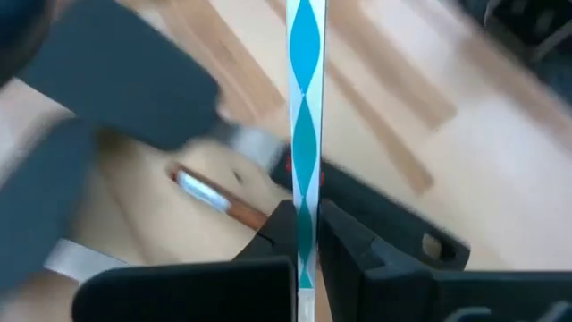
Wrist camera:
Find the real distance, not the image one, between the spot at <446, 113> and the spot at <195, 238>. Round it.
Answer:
Approximately 18cm.
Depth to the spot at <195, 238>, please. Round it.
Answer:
Approximately 18cm.
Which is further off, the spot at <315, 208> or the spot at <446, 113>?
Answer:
The spot at <446, 113>.
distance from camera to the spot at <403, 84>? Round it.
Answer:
Approximately 20cm.
